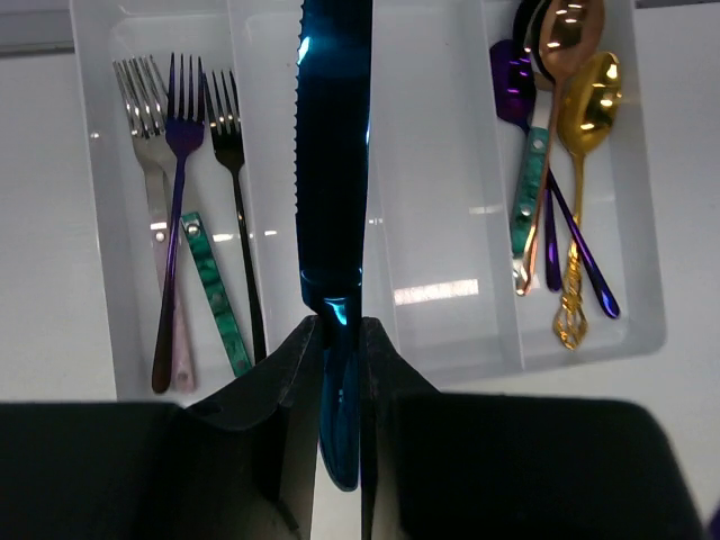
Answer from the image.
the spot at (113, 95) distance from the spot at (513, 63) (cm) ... 26.2
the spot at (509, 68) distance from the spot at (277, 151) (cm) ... 16.5
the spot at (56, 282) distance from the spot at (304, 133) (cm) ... 25.8
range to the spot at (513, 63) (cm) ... 29.3
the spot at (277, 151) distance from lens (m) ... 0.296
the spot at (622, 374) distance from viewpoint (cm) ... 32.4
